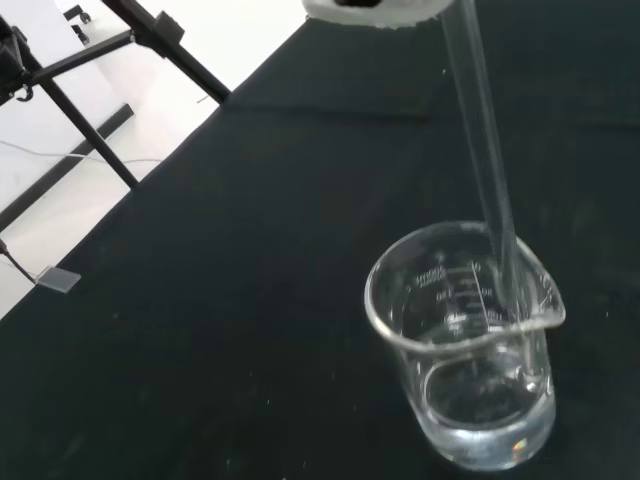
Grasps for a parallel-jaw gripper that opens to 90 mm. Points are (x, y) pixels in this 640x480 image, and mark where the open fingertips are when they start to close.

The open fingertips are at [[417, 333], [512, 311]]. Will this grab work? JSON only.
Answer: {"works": false, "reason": "too_narrow"}

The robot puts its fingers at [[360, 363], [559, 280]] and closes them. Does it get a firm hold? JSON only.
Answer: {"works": true}

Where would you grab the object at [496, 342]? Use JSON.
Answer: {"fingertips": [[359, 349], [576, 295]]}

